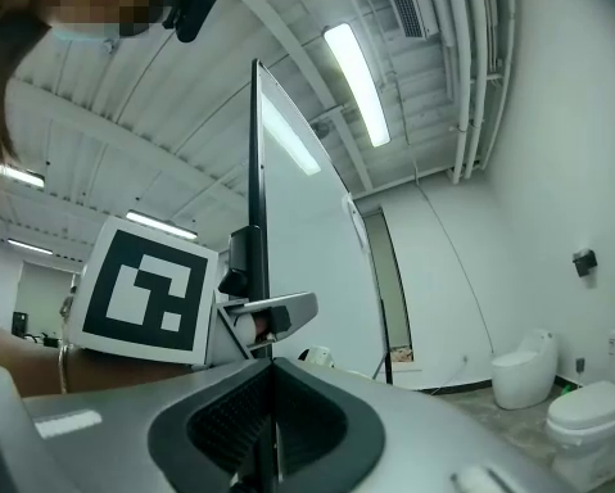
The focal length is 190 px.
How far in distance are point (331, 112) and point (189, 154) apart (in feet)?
4.696

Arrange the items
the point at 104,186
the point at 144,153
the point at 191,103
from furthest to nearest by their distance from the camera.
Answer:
the point at 104,186
the point at 144,153
the point at 191,103

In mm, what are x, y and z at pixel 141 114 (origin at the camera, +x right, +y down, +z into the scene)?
(-1356, -1185, 1145)

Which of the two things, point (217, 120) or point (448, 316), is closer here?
point (217, 120)

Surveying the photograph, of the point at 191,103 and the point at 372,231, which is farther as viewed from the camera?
the point at 372,231

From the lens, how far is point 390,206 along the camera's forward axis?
8.264 feet

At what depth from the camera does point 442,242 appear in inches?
81.28

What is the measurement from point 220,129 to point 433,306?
2771 millimetres

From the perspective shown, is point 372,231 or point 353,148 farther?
point 372,231

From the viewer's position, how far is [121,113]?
1.040 m

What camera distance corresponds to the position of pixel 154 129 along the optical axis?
4.317ft

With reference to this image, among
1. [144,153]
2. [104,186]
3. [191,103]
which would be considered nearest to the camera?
[191,103]

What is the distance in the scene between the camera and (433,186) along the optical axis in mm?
2291

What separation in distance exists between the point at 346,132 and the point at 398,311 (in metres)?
1.972

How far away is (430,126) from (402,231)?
123.2 centimetres

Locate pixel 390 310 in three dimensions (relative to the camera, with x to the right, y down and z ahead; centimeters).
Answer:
(101.2, 73.9, 219.9)

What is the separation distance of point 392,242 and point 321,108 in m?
1.678

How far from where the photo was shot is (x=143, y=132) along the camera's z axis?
51.11 inches

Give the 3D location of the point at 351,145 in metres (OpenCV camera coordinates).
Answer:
(0.445, -0.993, 1.837)

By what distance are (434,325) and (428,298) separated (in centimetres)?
29.7

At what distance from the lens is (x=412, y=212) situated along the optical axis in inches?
92.48

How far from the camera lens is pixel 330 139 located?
6.211 feet

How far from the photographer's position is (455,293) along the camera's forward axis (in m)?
1.836
